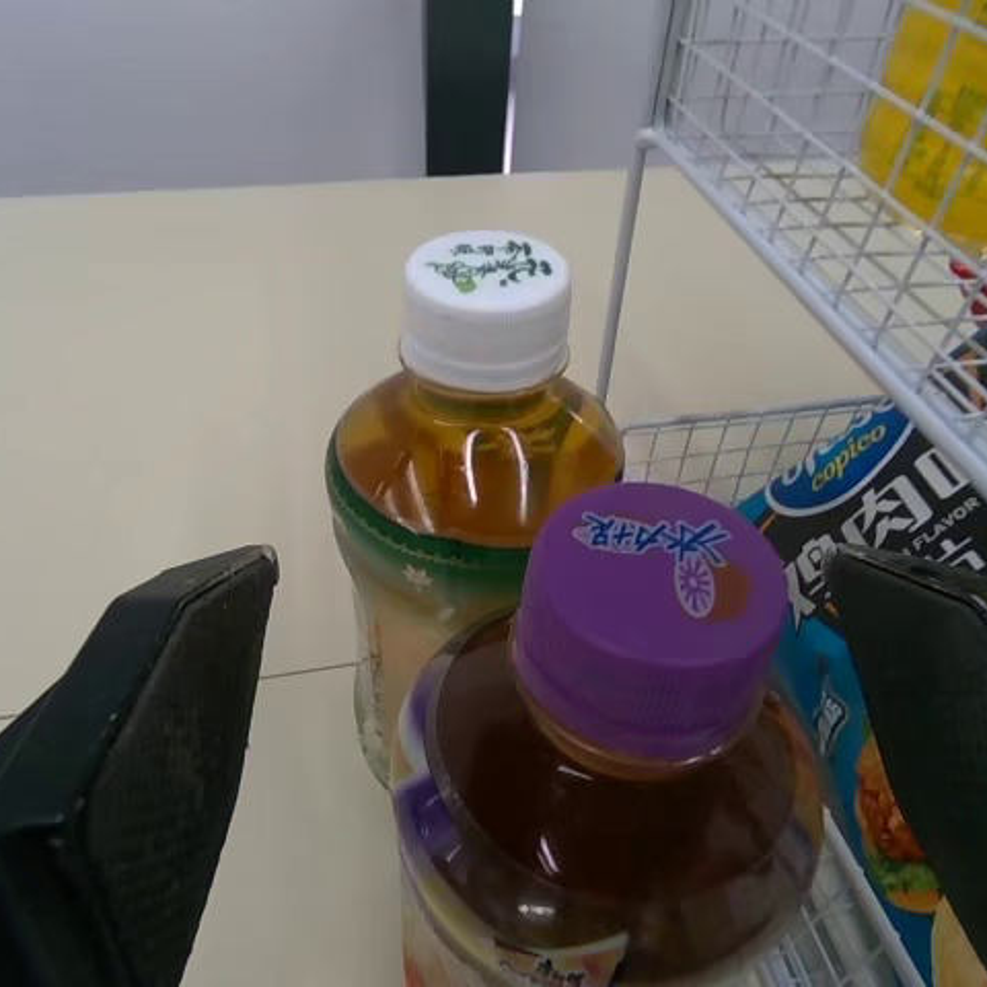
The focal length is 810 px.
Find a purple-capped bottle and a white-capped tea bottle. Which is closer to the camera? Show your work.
Purple-capped bottle: pixel (644, 617), depth: about 7.9 cm
White-capped tea bottle: pixel (480, 391), depth: about 14.2 cm
Comparison: 7.9 < 14.2
Closer: purple-capped bottle
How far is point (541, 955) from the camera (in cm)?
9.3
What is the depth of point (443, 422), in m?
0.151
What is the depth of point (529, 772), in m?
0.096
